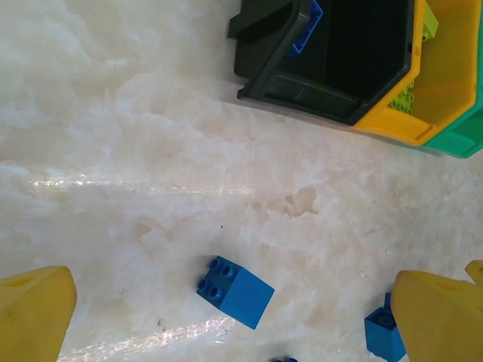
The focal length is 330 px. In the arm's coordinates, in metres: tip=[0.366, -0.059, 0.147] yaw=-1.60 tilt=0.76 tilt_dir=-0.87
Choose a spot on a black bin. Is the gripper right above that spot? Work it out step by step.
Black bin: at (335, 41)
Going straight down, the gripper lands at: (110, 224)
Offset right in the picture: about 0.193 m
Offset up in the picture: about 0.156 m
Picture right, in the arm's axes = (cos(yaw), sin(yaw)) = (cos(-1.60), sin(-1.60)) = (-0.029, -1.000)
Picture up, in the arm's axes = (-sin(yaw), cos(yaw)) = (1.000, -0.029)
Move = offset right * picture right + offset up * picture up = 0.193 * (-0.029, -1.000) + 0.156 * (1.000, -0.029) = (0.150, -0.198) m
New position = tip + move = (0.366, -0.059) + (0.150, -0.198) = (0.516, -0.257) m
Distance to move = sqrt(0.150^2 + (-0.198)^2) = 0.248 m
Lined up (within 0.02 m)? 0.248 >= 0.02, so no
